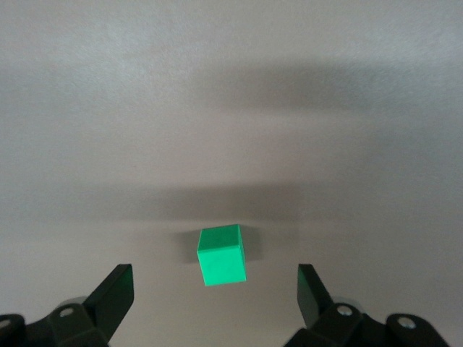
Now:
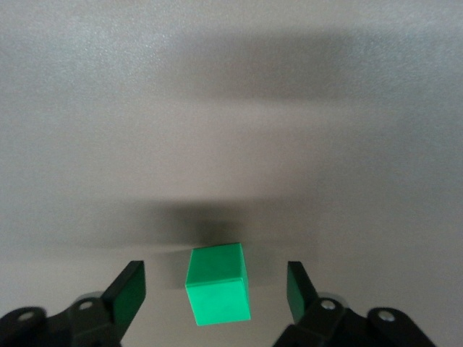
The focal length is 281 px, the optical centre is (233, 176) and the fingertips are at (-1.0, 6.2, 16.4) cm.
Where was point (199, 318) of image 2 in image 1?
[207, 279]
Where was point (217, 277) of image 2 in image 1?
[222, 245]
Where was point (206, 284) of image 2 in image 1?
[212, 250]
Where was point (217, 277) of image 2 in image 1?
[222, 245]
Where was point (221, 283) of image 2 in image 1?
[223, 249]
